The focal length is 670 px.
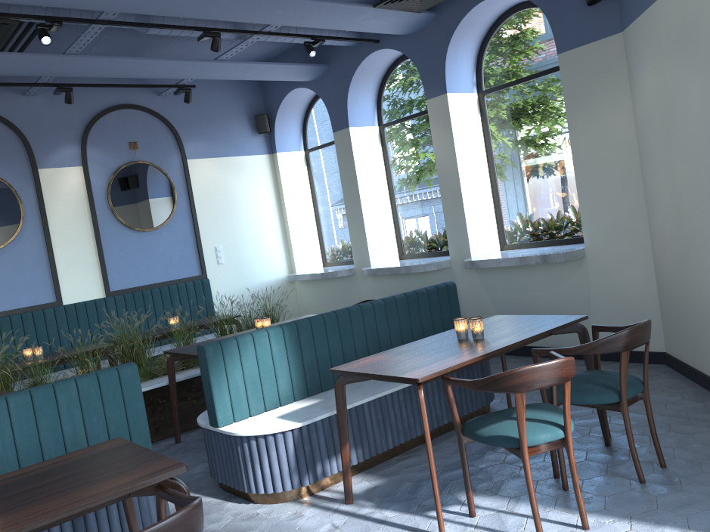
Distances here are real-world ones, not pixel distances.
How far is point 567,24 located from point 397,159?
2920 millimetres

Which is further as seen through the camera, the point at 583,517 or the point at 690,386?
the point at 690,386

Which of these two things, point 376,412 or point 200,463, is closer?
point 376,412

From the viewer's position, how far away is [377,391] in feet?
13.8

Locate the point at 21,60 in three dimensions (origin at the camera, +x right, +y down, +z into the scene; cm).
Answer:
(-297, -183, 597)

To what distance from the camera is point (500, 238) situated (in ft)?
23.3

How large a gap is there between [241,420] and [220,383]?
276 mm

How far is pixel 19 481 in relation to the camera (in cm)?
250

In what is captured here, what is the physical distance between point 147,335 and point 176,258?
2.41 m

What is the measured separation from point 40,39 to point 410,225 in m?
4.49

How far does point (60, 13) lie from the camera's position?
555cm

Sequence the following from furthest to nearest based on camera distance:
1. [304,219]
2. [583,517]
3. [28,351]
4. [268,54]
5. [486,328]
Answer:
[304,219] → [268,54] → [28,351] → [486,328] → [583,517]

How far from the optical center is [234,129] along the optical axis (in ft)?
29.4

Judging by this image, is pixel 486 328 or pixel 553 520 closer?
pixel 553 520

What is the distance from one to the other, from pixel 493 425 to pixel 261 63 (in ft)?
18.2

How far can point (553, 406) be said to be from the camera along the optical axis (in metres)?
3.28

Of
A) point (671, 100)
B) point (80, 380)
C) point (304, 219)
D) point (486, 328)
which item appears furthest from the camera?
point (304, 219)

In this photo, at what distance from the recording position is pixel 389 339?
15.8 feet

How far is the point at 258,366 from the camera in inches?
163

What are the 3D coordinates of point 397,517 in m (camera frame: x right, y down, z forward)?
(0.22, 1.28, 3.42)

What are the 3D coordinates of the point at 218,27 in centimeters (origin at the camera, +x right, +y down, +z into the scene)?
(-131, -229, 644)

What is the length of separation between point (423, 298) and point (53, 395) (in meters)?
2.66

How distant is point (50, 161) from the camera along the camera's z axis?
24.6 feet
